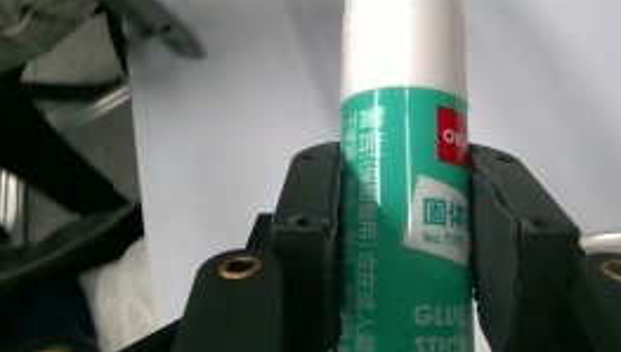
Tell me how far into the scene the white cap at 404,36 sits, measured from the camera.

8.5cm

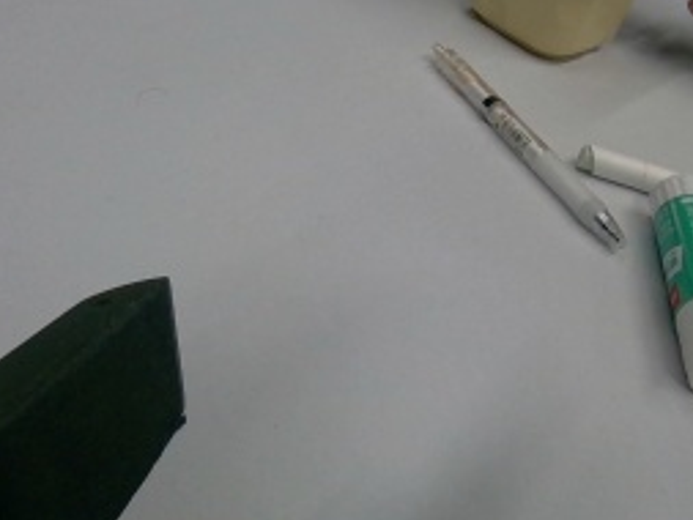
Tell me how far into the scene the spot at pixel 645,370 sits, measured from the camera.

18.9cm

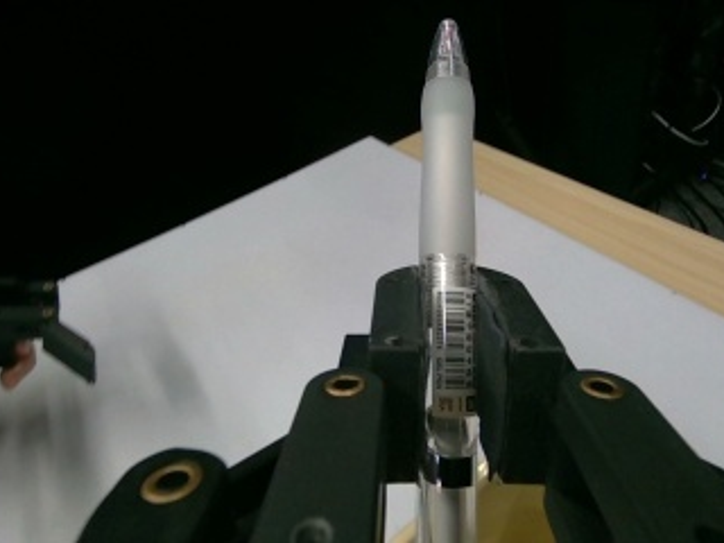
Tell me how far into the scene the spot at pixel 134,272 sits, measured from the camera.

50.5cm

